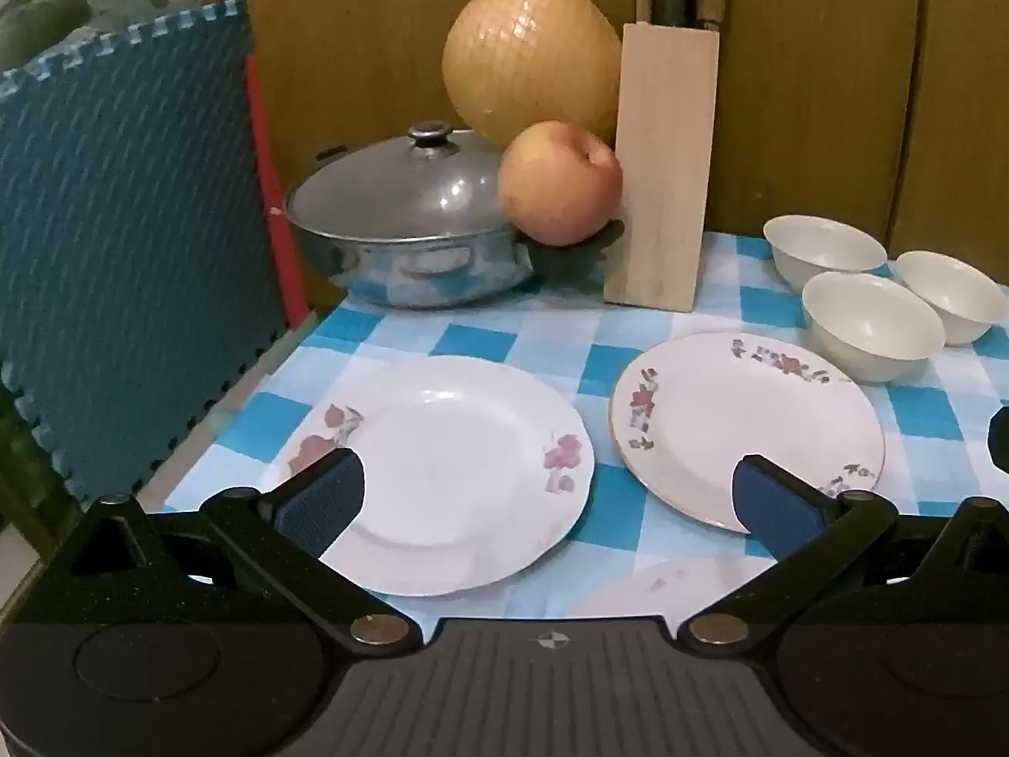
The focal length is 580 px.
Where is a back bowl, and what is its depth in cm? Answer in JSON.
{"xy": [823, 248], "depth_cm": 49.8}
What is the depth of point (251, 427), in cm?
34.1
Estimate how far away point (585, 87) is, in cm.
40.1
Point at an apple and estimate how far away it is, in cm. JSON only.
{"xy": [558, 182], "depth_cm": 33.8}
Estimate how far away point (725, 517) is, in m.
0.270
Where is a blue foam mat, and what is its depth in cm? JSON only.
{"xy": [101, 267], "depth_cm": 52.8}
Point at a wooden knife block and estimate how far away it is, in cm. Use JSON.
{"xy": [662, 167], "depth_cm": 40.7}
